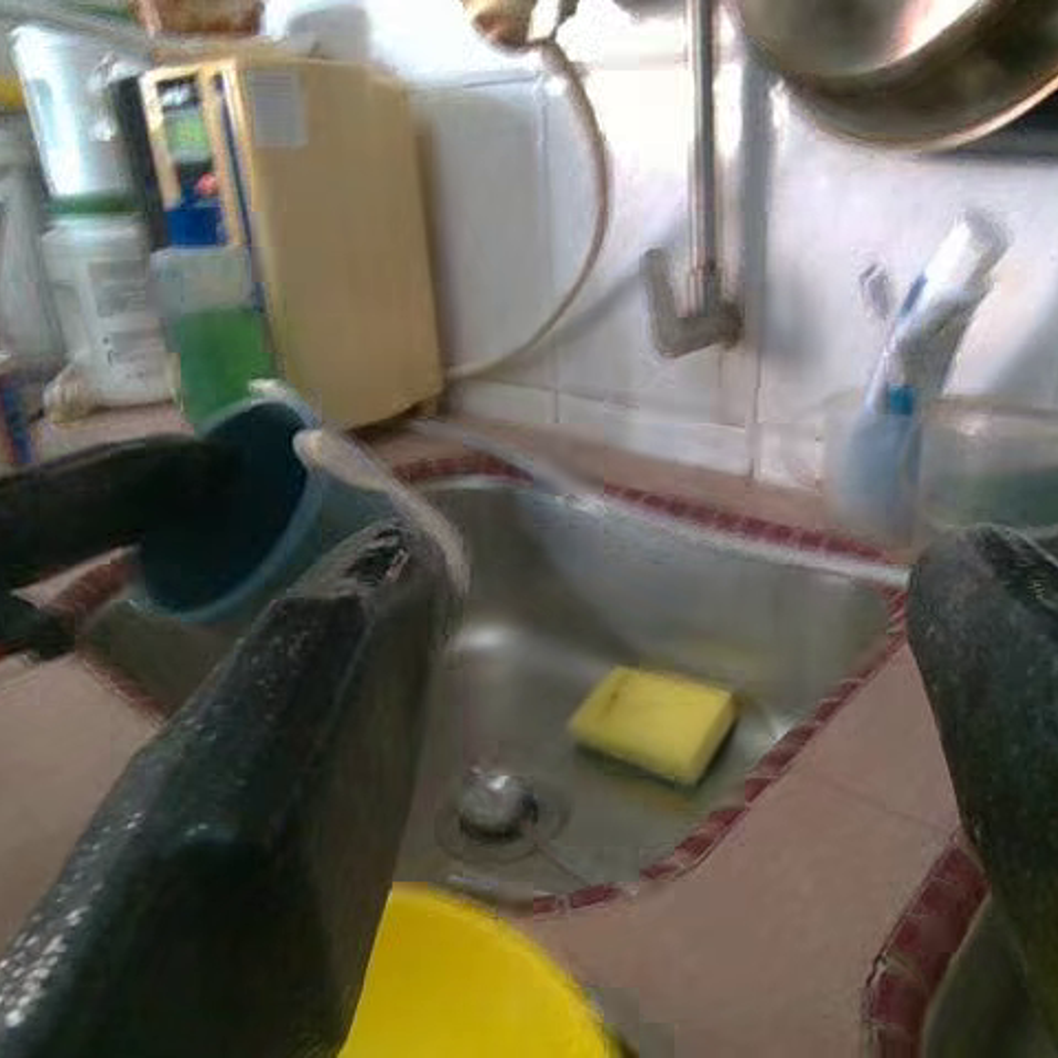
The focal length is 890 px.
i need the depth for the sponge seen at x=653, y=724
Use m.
Its depth is about 0.589 metres.
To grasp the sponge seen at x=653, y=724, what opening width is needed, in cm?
It's about 7.0 centimetres across.
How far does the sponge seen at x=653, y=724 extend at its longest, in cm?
Maybe 10.2 centimetres.
